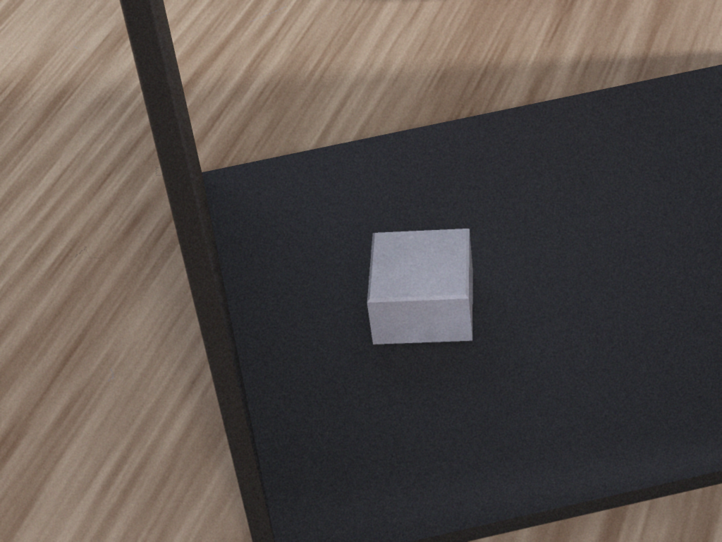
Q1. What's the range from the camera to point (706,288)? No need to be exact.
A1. It's 44 centimetres away.

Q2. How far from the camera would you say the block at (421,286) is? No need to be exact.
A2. 43 centimetres, roughly.

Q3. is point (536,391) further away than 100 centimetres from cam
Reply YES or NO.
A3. NO

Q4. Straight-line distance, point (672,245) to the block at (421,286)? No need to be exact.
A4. Around 8 centimetres.

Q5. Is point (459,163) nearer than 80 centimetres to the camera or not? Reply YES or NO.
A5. YES

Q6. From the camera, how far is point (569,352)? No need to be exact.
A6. Depth: 43 centimetres.

